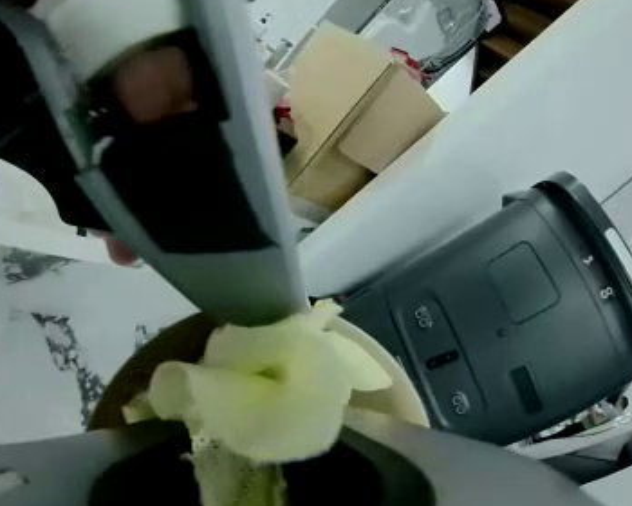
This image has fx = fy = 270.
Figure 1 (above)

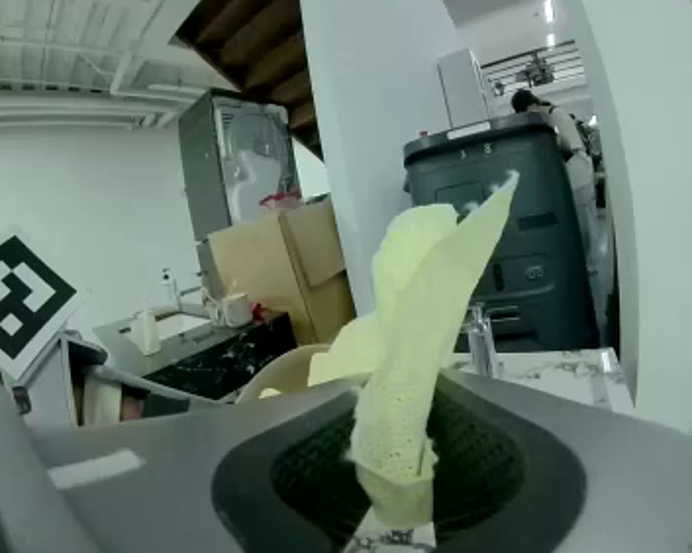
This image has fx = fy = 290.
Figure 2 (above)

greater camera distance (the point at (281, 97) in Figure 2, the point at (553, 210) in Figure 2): The point at (281, 97) in Figure 2
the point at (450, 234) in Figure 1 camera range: 97.7 cm
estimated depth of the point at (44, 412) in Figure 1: 20.4 cm
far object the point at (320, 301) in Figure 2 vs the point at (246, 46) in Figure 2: The point at (246, 46) in Figure 2
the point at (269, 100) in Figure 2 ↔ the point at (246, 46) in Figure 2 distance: 63.9 cm
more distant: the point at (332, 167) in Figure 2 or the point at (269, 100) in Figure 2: The point at (269, 100) in Figure 2
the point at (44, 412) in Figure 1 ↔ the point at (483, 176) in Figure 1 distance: 108.6 cm
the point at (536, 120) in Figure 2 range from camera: 63.6 cm
